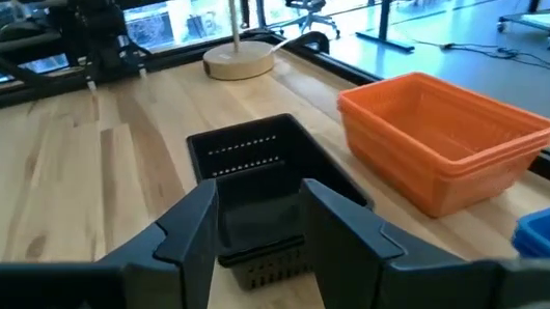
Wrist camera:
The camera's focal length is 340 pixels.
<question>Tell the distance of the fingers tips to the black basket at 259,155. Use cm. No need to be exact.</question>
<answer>26 cm, roughly.</answer>
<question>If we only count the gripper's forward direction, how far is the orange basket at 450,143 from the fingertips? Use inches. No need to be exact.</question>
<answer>The orange basket at 450,143: 10 in.</answer>
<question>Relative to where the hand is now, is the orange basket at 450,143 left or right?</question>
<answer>Right, I think.</answer>
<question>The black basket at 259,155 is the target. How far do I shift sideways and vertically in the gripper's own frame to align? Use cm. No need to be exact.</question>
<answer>Aligning the claw with the black basket at 259,155 in the tool frame takes 2 cm right and 9 cm down.</answer>
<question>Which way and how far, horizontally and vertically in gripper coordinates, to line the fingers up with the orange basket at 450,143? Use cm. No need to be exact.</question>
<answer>It's 23 cm right and 8 cm down in the gripper's frame.</answer>
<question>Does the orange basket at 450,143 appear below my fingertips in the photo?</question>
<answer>No.</answer>
